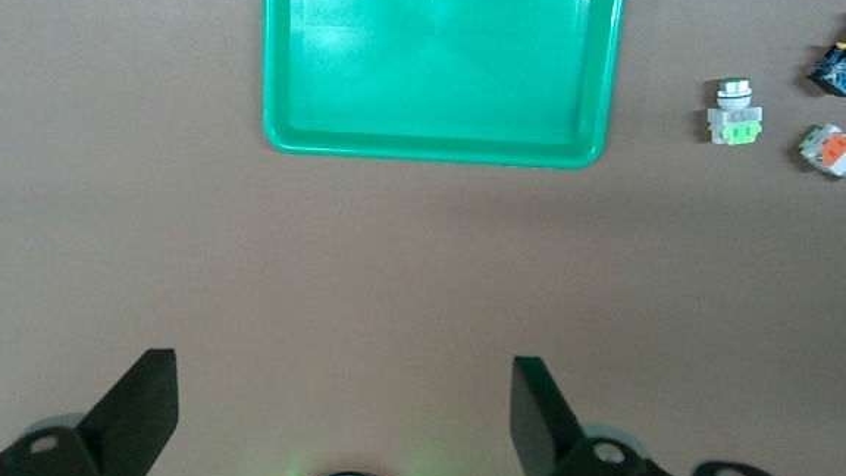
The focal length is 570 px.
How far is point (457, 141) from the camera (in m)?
0.582
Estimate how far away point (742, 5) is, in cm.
54.6
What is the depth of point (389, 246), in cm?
61.9
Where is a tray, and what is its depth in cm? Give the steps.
Position in the image: (442, 21)
Edge pixels: (265, 18), (617, 32)
Apparent size = sqrt((617 - 265)^2 + (32 - 18)^2) = 352 px
Actual size ≈ 33.4 cm
Distance from the camera = focal length * actual size / apparent size = 570 * 33.4 / 352 = 54.1 cm
